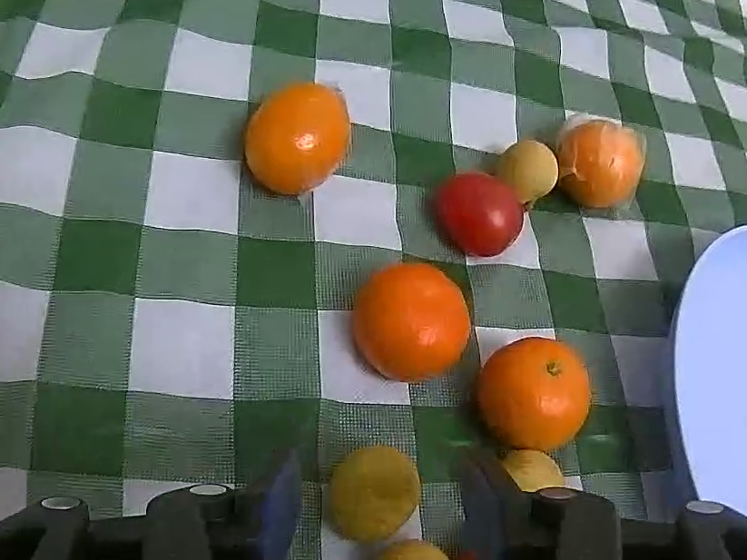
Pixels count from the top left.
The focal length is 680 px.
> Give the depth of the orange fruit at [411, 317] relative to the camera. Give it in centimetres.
21.2cm
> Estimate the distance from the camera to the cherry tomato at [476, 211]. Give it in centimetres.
25.2cm
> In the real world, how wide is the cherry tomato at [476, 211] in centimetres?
3.4cm
